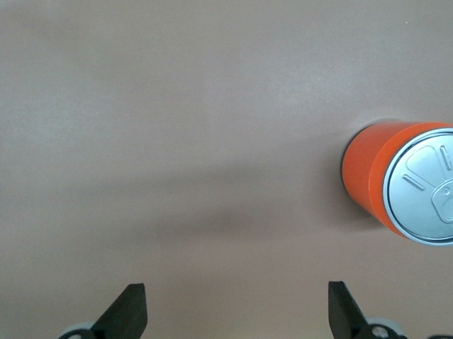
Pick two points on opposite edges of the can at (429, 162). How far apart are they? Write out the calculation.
Physical size ≈ 16.6 cm
Edge pixels: (401, 235), (445, 122)
Size in pixels = sqrt((445 - 401)^2 + (235 - 122)^2) = 121 px
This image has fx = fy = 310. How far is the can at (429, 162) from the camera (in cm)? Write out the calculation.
Depth = focal length * physical size / size in pixels = 310 * 16.6 / 121 = 42.5 cm
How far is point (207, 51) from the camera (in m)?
0.594
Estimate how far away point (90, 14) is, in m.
0.588
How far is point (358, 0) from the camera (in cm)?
57.1
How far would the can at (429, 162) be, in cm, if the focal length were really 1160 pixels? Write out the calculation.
Depth = focal length * physical size / size in pixels = 1160 * 16.6 / 121 = 159.1 cm
